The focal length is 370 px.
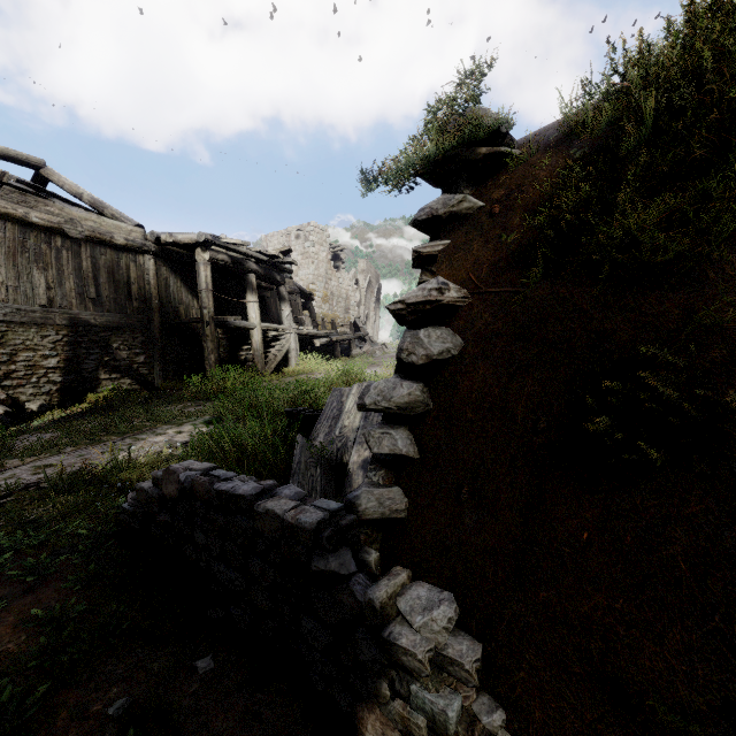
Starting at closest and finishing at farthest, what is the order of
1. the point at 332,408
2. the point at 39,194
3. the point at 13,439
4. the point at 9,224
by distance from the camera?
the point at 332,408, the point at 13,439, the point at 9,224, the point at 39,194

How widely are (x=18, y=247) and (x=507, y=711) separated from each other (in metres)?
12.5

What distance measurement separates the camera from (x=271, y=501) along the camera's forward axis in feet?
6.42

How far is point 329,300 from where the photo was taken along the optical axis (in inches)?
1190

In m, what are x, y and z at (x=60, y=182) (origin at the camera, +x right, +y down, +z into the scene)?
(-10.80, -6.52, 12.92)

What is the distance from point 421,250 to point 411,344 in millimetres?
569

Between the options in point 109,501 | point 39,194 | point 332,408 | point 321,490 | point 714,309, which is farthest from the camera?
point 39,194

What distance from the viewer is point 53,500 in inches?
150

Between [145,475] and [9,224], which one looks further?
[9,224]

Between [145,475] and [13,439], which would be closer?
[145,475]

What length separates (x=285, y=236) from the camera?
30.1 m

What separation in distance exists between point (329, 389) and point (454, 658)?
338 inches

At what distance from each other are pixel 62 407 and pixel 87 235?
4.88m

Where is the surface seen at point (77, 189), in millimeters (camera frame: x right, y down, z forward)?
(-10048, -6188, 12734)

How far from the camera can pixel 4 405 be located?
26.9 feet

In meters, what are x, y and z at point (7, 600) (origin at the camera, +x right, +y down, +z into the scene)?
(-2.51, 1.62, 2.56)

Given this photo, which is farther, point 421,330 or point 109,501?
point 109,501

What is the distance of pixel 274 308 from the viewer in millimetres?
18922

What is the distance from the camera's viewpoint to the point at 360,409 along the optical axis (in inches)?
77.0

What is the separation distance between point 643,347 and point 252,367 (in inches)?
504

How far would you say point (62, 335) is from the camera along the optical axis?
957 cm

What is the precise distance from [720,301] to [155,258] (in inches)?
569

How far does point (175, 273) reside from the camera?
43.2 feet
